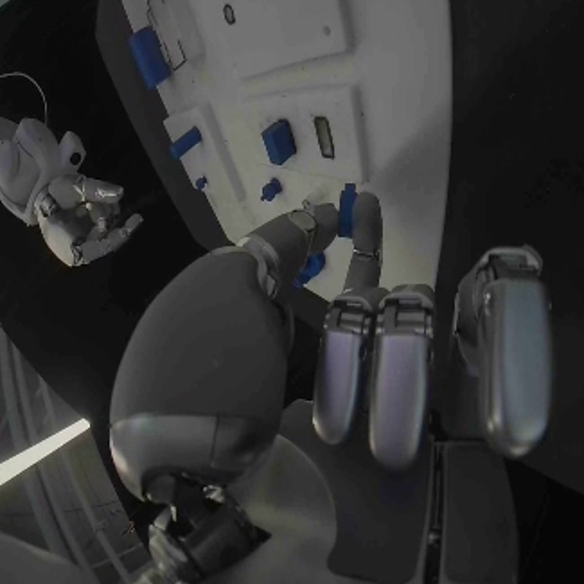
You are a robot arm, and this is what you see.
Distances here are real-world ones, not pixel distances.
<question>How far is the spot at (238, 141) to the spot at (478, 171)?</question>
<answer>Roughly 21.9 centimeters.</answer>
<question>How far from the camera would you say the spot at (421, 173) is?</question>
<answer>Roughly 11.8 centimeters.</answer>
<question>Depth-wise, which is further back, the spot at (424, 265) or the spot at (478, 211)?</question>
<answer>The spot at (424, 265).</answer>
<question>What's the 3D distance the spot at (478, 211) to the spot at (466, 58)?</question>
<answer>Roughly 6.7 centimeters.</answer>
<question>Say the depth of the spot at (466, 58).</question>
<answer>Roughly 6.9 centimeters.</answer>
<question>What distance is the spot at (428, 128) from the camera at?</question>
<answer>Roughly 10.0 centimeters.</answer>
